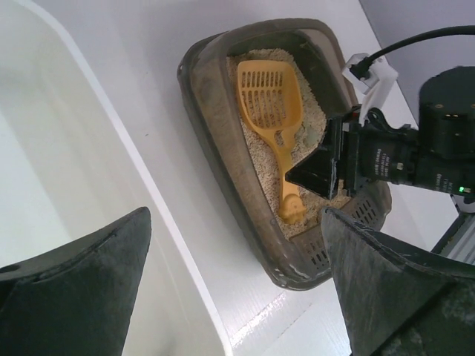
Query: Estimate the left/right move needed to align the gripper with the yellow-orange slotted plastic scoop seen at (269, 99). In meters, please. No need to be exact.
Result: 0.05 meters right
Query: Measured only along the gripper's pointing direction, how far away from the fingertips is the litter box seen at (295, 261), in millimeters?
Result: 62 millimeters
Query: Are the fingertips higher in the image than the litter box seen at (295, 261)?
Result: yes
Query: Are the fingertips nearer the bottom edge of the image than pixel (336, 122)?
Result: yes
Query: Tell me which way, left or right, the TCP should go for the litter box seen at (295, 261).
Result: right
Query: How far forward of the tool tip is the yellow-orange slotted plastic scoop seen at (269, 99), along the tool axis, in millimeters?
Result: 303 millimeters
